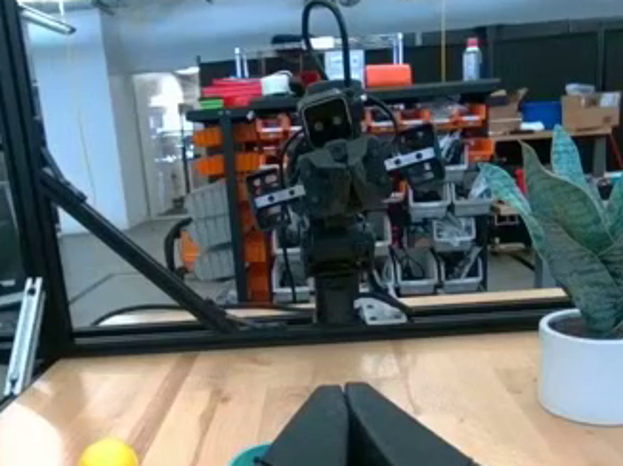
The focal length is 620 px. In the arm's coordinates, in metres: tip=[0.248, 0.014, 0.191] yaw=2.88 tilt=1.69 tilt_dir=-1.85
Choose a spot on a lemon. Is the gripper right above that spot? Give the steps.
Lemon: pixel (109, 459)
Going straight down, the gripper lands: below the image
Error right in the image ≈ -0.148 m
Error up in the image ≈ 0.313 m
Image right, in the arm's axes = (cos(yaw), sin(yaw)) = (cos(2.88), sin(2.88)) = (-0.966, 0.259)
Image up, in the arm's axes = (-sin(yaw), cos(yaw)) = (-0.259, -0.966)
Move = error right · image right + error up · image up = -0.148 · (-0.966, 0.259) + 0.313 · (-0.259, -0.966) = (0.062, -0.341) m
Target = tip + move = (0.248, 0.014) + (0.062, -0.341) = (0.310, -0.327) m
Length of the move = √(0.062² + (-0.341)²) = 0.347 m
Lined up (within 0.02 m)? 0.347 ≥ 0.02, so no
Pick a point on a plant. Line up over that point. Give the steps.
Plant: pixel (597, 239)
Going straight down, the gripper lands: below the image
Error right in the image ≈ 0.232 m
Error up in the image ≈ 0.368 m
Image right, in the arm's axes = (cos(yaw), sin(yaw)) = (cos(2.88), sin(2.88)) = (-0.966, 0.259)
Image up, in the arm's axes = (-sin(yaw), cos(yaw)) = (-0.259, -0.966)
Move = error right · image right + error up · image up = 0.232 · (-0.966, 0.259) + 0.368 · (-0.259, -0.966) = (-0.319, -0.295) m
Target = tip + move = (0.248, 0.014) + (-0.319, -0.295) = (-0.071, -0.281) m
Length of the move = √((-0.319)² + (-0.295)²) = 0.434 m
Lined up already (within 0.02 m)? 0.434 ≥ 0.02, so no
